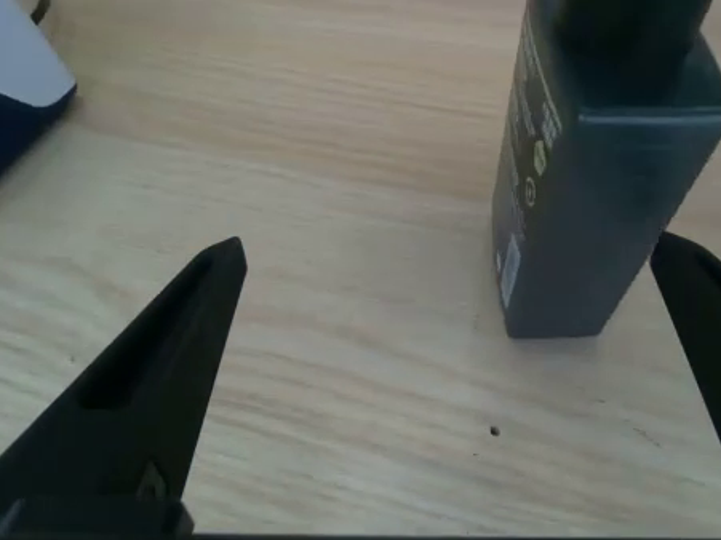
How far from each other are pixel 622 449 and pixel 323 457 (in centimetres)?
10.0

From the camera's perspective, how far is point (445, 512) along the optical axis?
0.524 ft

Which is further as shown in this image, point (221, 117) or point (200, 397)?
point (221, 117)

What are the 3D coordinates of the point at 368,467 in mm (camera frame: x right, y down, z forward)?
(3, 64, 169)

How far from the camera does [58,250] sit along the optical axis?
22.7cm

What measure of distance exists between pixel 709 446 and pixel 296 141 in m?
0.214

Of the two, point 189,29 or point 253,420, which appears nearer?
point 253,420

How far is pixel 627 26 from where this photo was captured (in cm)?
10.5

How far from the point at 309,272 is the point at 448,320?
0.059m

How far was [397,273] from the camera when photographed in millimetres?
210

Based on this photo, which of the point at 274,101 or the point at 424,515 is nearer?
the point at 424,515

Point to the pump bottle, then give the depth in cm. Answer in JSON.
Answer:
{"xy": [606, 179], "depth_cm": 11.7}

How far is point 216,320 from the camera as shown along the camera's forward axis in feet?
0.351

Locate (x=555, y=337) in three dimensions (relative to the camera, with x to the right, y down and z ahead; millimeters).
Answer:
(73, 26, 190)

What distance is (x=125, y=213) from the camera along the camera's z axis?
237 mm

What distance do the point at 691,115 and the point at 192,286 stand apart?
0.107 metres

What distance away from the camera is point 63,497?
0.065m

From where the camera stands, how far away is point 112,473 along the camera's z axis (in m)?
0.069
